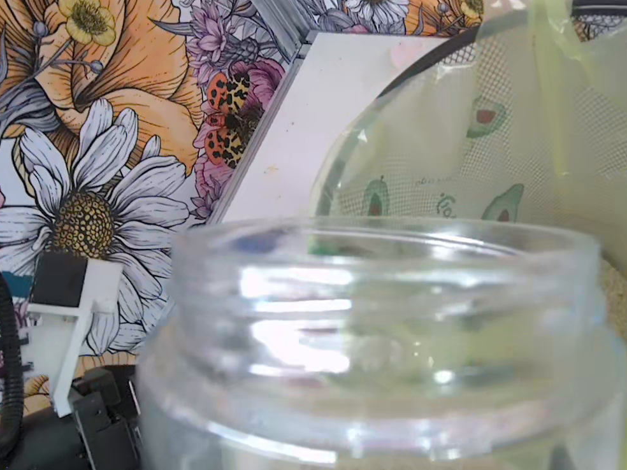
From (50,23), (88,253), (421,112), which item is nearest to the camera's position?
(421,112)

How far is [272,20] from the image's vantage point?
74.3cm

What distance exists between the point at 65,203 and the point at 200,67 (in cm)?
25.6

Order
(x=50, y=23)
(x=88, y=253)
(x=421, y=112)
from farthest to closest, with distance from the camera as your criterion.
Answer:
(x=88, y=253)
(x=50, y=23)
(x=421, y=112)

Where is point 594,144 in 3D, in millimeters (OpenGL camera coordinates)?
(186, 56, -258)

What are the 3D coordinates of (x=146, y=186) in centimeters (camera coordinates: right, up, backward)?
(-23.2, 6.5, -66.8)

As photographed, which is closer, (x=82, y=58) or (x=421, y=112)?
(x=421, y=112)

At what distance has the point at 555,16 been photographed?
20.4 cm

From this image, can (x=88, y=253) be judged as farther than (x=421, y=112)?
Yes

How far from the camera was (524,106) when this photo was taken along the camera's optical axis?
25.5cm

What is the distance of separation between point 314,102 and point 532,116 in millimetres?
480

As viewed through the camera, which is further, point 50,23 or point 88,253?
point 88,253

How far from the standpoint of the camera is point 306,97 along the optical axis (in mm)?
719

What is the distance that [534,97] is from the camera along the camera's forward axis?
0.246 meters

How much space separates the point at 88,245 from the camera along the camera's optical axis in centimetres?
63.0

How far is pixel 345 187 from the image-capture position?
0.252 metres

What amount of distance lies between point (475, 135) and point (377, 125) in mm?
83

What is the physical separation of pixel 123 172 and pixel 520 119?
21.28 inches

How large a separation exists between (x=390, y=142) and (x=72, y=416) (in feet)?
0.783

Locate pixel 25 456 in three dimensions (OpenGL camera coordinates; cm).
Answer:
(-15.6, -11.5, -26.2)

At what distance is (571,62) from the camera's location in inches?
8.53

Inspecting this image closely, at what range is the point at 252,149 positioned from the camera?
2.451 feet

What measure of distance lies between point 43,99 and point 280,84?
345mm
